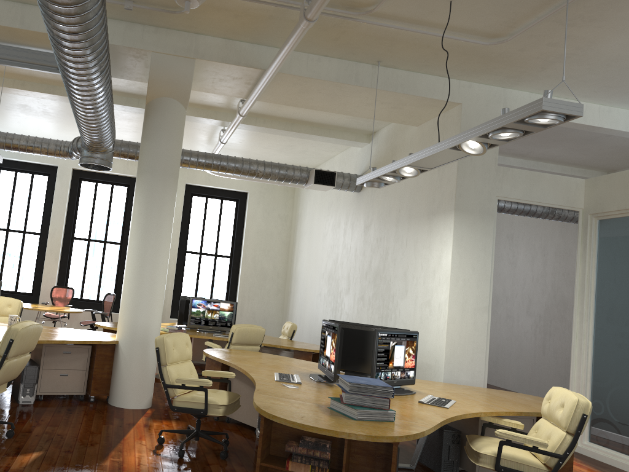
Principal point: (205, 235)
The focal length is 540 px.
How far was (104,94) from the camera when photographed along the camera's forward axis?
5917mm

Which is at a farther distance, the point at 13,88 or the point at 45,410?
the point at 13,88

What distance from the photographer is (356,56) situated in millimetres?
6558

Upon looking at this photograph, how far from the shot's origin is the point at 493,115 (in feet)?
22.7

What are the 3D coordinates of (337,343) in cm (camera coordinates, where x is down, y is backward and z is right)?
(95, -482, 117)

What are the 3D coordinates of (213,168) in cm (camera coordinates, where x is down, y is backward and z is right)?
(-114, -927, 13)

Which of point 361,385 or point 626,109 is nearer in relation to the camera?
point 361,385

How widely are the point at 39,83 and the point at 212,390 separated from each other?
598 cm

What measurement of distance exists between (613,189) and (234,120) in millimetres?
4945

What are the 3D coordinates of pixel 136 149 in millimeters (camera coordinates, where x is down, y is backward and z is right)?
(-1443, -9041, -1145)

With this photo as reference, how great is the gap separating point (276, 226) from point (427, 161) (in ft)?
27.7

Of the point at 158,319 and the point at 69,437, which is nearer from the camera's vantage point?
the point at 69,437

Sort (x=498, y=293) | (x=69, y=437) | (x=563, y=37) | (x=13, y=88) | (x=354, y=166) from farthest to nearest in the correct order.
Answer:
(x=498, y=293)
(x=354, y=166)
(x=13, y=88)
(x=563, y=37)
(x=69, y=437)

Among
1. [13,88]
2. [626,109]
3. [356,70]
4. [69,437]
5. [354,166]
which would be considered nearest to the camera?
[69,437]

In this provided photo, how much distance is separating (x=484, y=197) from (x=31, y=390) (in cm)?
589

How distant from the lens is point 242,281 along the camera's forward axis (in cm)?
1333

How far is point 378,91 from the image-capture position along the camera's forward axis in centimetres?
678

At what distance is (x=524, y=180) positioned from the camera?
6.91 meters

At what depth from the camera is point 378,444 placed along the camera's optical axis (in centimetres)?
357

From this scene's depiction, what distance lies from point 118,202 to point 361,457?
1711 centimetres

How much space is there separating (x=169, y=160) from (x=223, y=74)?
4.27ft

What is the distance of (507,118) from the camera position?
3916mm

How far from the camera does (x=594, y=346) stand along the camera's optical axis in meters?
6.68
